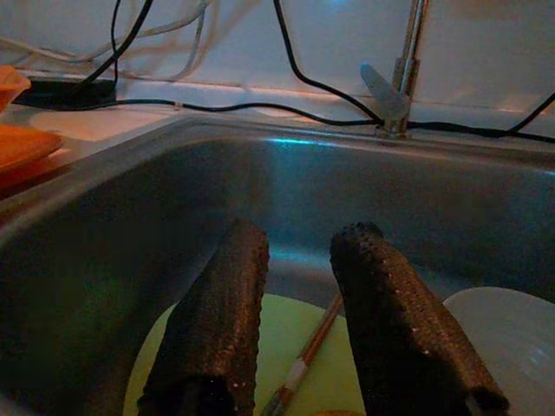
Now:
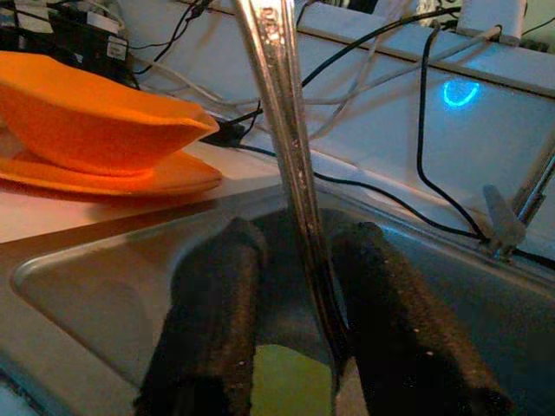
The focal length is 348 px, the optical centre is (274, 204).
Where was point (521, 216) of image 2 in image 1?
[403, 87]
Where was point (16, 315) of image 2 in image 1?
out of view
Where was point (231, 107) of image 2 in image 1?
[88, 62]
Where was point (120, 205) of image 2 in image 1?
out of view
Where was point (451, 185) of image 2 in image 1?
[337, 78]
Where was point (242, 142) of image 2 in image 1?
[118, 98]
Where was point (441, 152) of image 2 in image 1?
[318, 45]
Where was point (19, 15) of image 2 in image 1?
out of view
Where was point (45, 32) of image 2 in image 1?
out of view
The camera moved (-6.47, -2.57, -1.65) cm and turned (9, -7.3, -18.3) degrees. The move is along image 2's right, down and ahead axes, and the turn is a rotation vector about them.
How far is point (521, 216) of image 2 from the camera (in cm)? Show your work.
Match in image 1: (403, 87)
Lens distortion: small
Without the rotation = (403, 87) rotated by (-9, 7.3, 18.3) degrees = (474, 193)
Parallax in x = 474 - 521 = -47 px
Pixels from centre = 474 - 274 = 200 px
Depth = (focal length * move right - pixels from centre * move ahead) / parallax = (348 * (-6.47) - 200 * (-1.65)) / (-47) = (-2251.56 - (-330)) / (-47) = -1921.56 / (-47) = 40.9 cm
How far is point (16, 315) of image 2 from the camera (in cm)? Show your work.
Match in image 1: out of view, so can't triangulate
Estimated depth: about 12.4 cm
